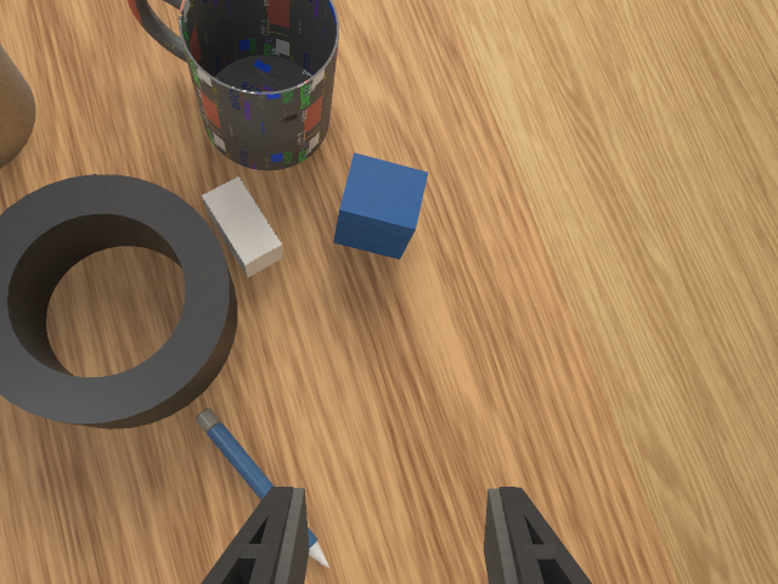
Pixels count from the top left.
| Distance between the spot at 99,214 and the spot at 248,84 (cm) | 12 |
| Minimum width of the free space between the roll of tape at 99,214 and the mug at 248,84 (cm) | 5 |
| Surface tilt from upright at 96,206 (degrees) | 90 |
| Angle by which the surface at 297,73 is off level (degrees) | 1 |
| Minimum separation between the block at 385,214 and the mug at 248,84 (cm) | 3 |
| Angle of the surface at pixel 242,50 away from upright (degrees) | 0 |
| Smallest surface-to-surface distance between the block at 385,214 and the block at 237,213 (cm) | 3 |
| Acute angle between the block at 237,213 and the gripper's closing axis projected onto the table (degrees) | 57 |
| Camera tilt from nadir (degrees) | 16 |
